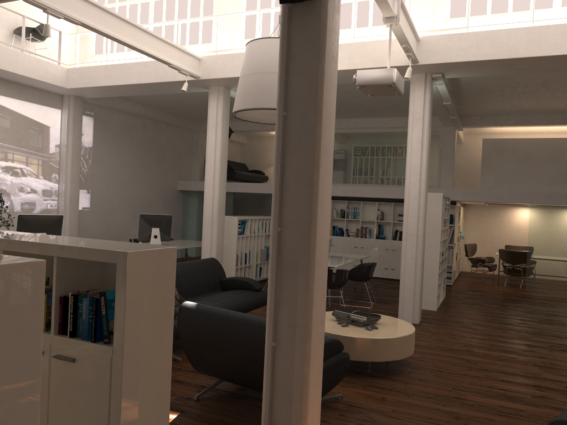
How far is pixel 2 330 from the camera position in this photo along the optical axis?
2.40 meters

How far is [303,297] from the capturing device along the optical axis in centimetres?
398

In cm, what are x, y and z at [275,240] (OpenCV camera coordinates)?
(-7, 24, 408)

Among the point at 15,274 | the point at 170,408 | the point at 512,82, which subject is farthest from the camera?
the point at 512,82

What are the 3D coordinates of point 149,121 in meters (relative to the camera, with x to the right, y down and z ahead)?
(-4.66, -3.16, 17.03)

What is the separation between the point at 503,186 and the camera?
15.5 m

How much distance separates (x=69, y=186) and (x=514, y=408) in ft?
39.5

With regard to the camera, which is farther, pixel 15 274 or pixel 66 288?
pixel 66 288

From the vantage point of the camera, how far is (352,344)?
649 centimetres

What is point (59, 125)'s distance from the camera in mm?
13587

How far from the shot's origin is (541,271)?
14.1 meters

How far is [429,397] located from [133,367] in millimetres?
4063

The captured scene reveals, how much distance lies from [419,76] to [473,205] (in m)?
10.7

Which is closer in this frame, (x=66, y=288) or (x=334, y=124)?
(x=66, y=288)

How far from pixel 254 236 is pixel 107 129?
5.94 metres

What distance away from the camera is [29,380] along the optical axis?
8.40ft

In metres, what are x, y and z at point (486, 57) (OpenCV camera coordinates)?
(3.57, -2.73, 8.63)

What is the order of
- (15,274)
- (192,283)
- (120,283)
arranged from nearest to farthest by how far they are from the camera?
(15,274) < (120,283) < (192,283)

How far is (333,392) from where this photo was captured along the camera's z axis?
19.7 feet

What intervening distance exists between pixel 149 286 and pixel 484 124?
14.2m

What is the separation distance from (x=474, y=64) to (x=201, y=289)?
6488mm

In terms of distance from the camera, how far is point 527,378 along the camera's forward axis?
22.5 feet

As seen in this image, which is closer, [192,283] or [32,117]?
[192,283]
